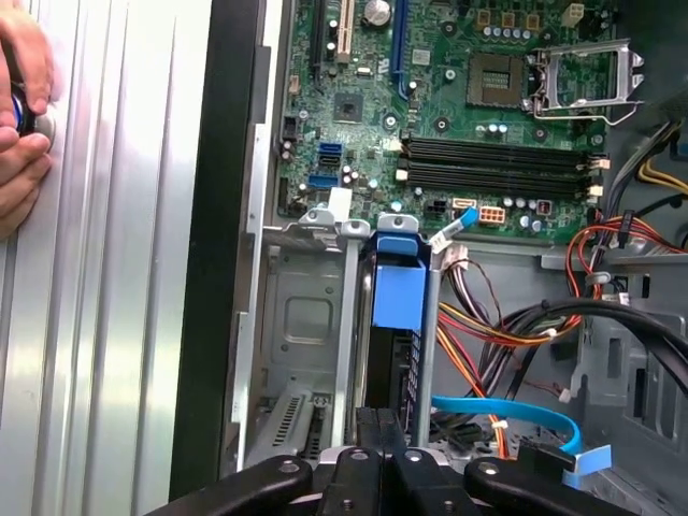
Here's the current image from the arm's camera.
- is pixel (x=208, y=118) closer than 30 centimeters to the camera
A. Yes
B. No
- A.
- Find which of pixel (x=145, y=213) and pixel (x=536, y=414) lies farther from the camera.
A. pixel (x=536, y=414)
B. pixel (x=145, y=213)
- B.
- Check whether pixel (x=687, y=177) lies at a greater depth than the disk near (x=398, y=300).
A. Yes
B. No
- A.
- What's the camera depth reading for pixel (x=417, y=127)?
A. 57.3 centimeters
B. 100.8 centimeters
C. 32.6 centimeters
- C.
